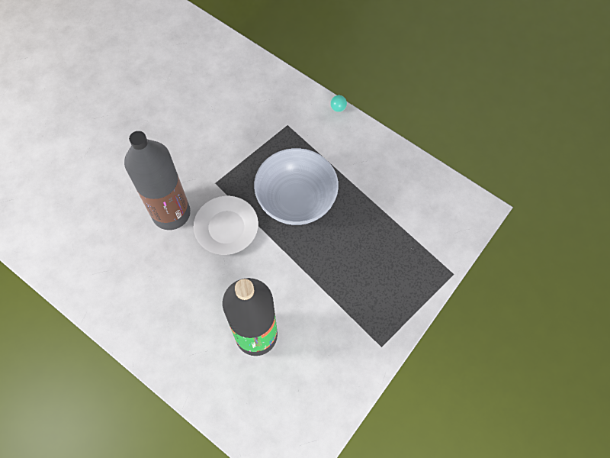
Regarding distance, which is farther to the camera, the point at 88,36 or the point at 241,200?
the point at 88,36

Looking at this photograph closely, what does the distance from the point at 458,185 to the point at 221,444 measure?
76.7 cm

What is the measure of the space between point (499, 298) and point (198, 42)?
1.443 metres

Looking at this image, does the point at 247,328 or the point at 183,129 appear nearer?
the point at 247,328

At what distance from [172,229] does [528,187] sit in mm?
1660

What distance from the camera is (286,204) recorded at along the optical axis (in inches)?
54.11

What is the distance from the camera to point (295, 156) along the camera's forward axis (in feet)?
4.516

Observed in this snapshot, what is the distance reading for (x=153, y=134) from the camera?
4.758 feet

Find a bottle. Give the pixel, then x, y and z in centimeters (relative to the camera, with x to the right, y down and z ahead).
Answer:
(156, 182), at (-28.2, -8.9, 115.3)

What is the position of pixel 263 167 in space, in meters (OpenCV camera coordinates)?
(-0.092, -0.137, 1.350)

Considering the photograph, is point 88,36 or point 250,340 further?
point 88,36

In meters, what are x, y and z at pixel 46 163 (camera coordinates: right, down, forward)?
(-0.604, -0.152, 1.416)

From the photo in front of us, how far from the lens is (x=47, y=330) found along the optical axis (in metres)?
2.217

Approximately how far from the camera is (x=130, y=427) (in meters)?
2.085

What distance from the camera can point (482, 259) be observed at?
2348 mm

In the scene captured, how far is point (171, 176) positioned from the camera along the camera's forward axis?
46.58 inches

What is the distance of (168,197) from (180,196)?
0.147 feet

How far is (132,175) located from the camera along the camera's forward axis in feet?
3.736
